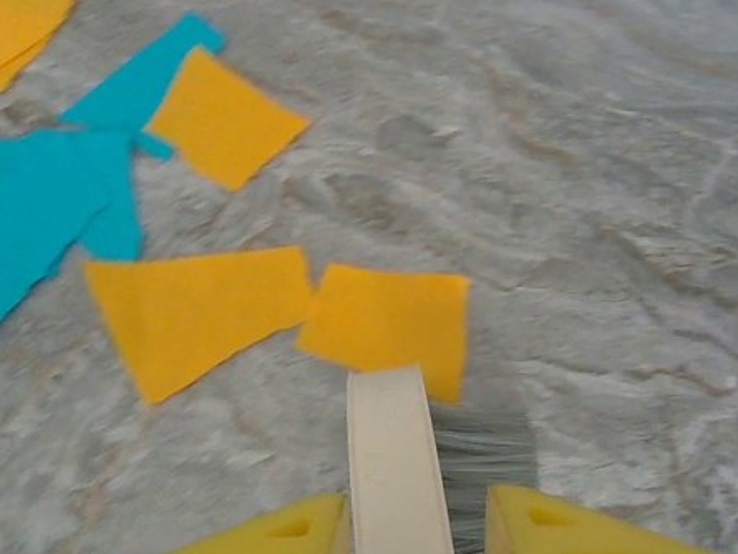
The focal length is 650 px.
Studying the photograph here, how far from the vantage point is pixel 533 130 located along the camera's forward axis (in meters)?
0.29

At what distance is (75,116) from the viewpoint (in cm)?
26.6

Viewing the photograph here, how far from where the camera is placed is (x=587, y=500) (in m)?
0.23

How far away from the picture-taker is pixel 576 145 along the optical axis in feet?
0.94

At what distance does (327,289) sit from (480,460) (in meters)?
0.08

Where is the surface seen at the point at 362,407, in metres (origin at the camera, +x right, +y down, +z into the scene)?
(-0.002, 0.034, 0.172)

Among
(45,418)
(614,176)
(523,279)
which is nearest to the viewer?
(45,418)

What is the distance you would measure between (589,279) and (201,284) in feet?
0.50

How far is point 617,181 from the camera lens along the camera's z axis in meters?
0.28

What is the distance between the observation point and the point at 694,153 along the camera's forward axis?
29.0cm

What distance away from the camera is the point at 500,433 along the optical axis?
235 mm

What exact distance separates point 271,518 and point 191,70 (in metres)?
0.24

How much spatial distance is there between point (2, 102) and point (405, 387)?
0.675 feet

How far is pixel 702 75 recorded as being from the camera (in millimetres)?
309

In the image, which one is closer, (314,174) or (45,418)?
(45,418)

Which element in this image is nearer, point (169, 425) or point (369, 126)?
point (169, 425)

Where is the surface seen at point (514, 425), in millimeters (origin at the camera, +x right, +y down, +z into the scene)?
(54, 55, 236)

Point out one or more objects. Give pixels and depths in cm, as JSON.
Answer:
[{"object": "paper scraps", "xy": [194, 312], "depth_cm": 24.0}, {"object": "brush", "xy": [397, 475], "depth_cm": 15.9}]
